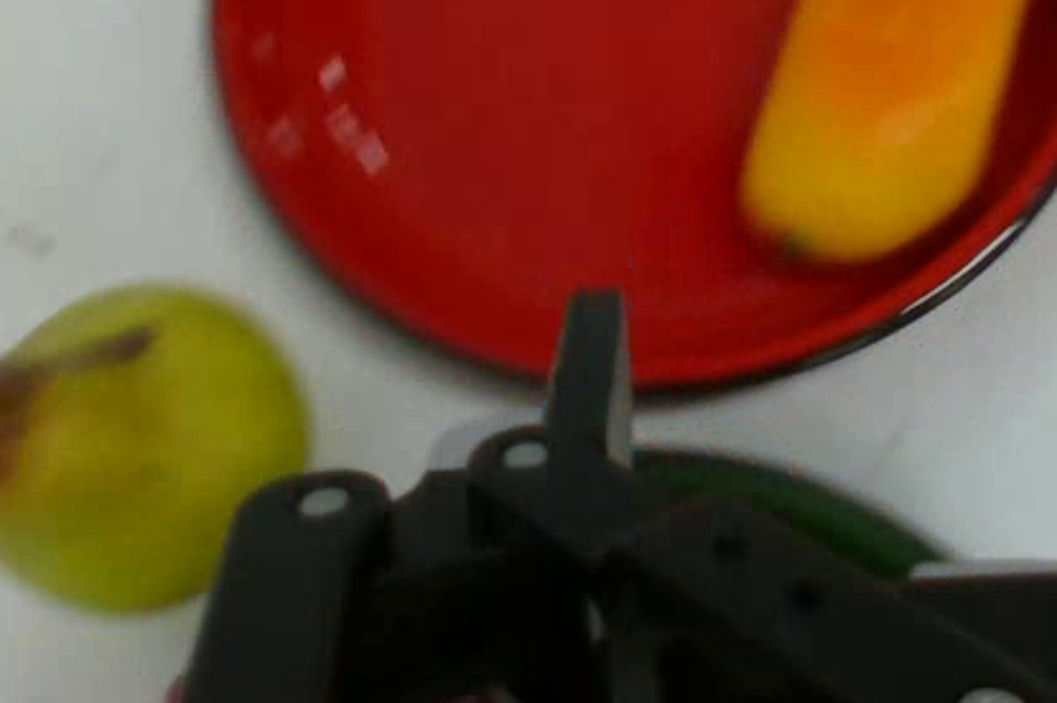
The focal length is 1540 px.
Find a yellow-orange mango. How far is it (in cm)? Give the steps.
Pixel: (902, 42)
Edge pixels: (794, 12), (1006, 83)
Size in pixels = sqrt((1006 - 794)**2 + (83 - 12)**2) = 224 px
Physical size ~ 5.4 cm
Distance = focal length * physical size / size in pixels = 1540 * 5.4 / 224 = 37.1 cm
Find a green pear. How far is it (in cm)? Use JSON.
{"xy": [113, 436], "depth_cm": 34.6}
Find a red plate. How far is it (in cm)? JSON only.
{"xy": [508, 21], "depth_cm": 43.5}
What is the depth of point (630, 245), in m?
0.405
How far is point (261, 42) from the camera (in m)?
0.416
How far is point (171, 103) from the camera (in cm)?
44.8
